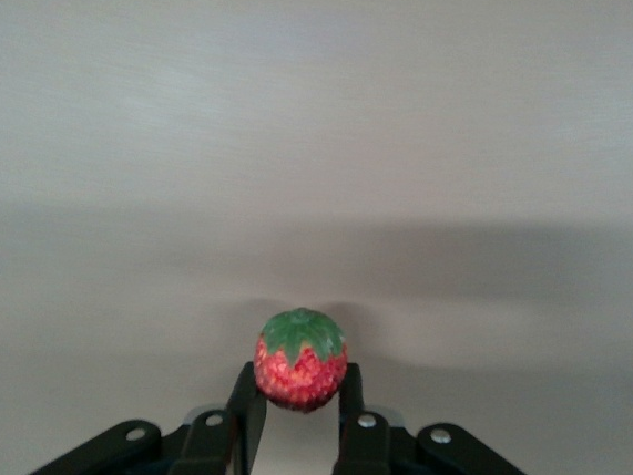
### In this picture, how far from the camera is the strawberry at (x=300, y=359)? Roughly is fine.
13 cm

### Could you estimate how far the spot at pixel (x=230, y=33) is from the camera? Roughly is fine.
16 cm

### Camera distance of the spot at pixel (x=368, y=332)? Roughly is fine.
17 cm

